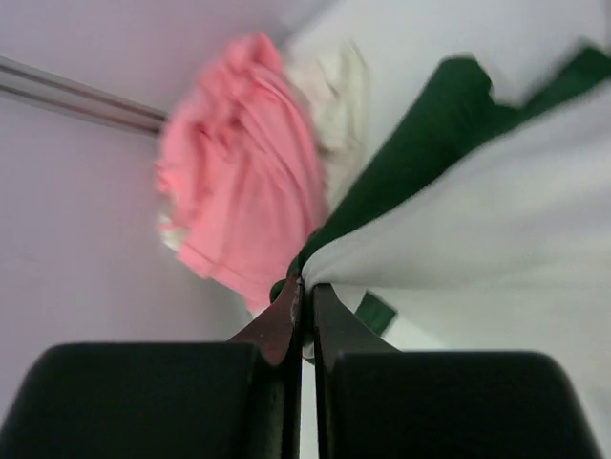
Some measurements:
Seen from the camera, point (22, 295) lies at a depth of 34.0 cm.
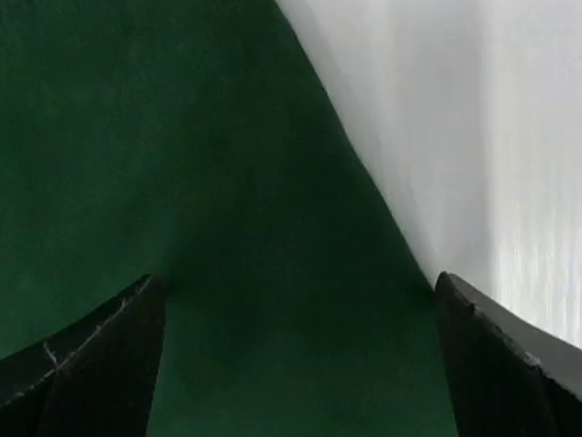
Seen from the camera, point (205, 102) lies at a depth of 14.3 cm.
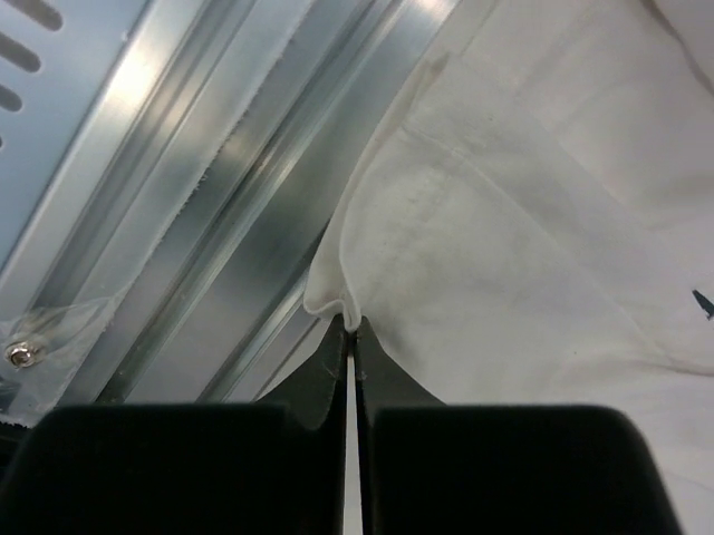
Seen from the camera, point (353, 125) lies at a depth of 12.8 cm.
